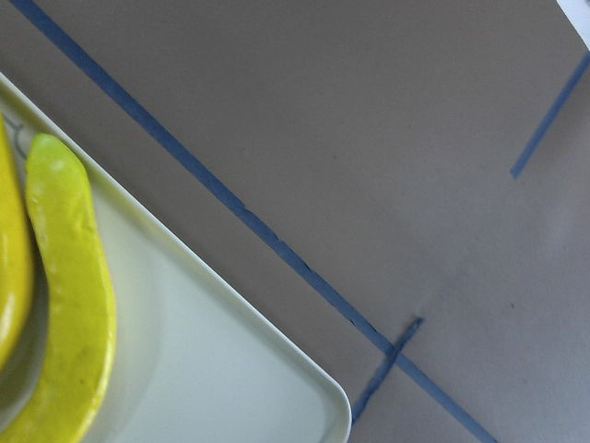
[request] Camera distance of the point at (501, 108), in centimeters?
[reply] Maybe 40 cm.
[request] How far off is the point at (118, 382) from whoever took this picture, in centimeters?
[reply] 26 cm, roughly.
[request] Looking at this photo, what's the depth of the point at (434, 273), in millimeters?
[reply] Around 357 mm.
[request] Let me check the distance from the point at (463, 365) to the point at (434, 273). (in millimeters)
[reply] Approximately 83 mm.
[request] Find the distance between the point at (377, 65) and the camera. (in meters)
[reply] Roughly 0.35 m.
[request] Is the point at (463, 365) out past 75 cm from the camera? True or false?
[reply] false
